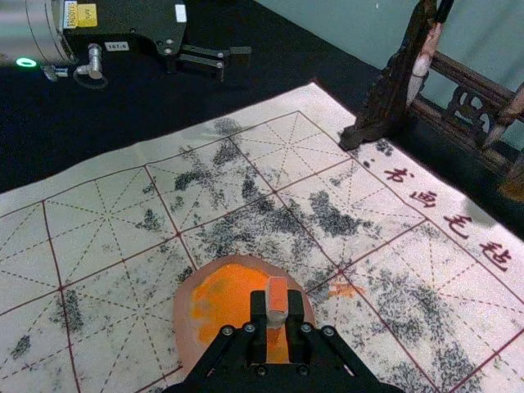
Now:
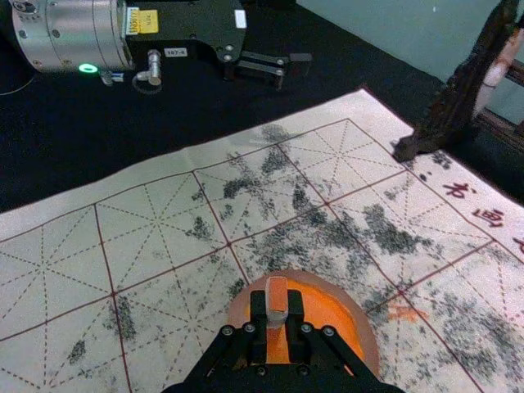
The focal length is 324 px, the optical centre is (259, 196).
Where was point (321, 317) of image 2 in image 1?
hidden
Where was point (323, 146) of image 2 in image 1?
[274, 137]
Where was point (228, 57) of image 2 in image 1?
[168, 51]
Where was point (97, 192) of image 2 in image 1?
[45, 190]
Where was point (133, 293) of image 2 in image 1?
[82, 286]
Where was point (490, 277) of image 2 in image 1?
[422, 253]
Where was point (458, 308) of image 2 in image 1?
[391, 282]
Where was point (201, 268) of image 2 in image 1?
[151, 259]
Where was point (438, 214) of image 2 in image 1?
[378, 198]
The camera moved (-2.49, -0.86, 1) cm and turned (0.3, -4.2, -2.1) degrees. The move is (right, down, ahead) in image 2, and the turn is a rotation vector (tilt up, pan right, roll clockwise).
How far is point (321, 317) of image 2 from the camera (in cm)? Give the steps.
In image 1: hidden, so can't triangulate
Depth ≈ 21.5 cm
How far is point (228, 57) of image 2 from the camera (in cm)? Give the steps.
In image 1: (168, 51)
Lens distortion: small
With the camera's turn undone = (168, 51) rotated by (-0.3, 4.2, 2.1) degrees = (199, 53)
Disparity in x = 199 − 228 = -29 px
Pixels from centre = 199 − 259 = -60 px
Depth = (focal length × move right − pixels from centre × move ahead) ÷ disparity = (324 × (-2.49) − (-60) × 1) ÷ (-29) = (-806.76 − (-60)) ÷ (-29) = -746.76 ÷ (-29) = 25.8 cm
